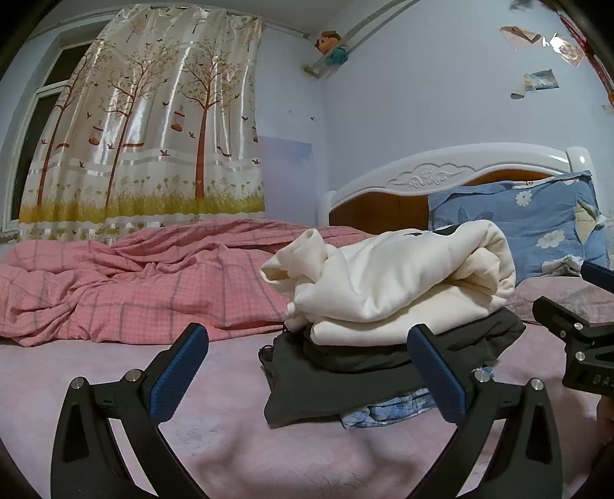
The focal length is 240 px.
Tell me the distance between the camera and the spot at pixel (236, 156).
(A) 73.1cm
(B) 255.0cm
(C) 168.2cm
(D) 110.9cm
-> (D)
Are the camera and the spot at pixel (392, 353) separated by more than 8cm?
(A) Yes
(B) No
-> (A)
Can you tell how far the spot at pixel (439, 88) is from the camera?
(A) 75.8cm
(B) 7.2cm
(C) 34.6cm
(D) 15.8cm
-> (A)
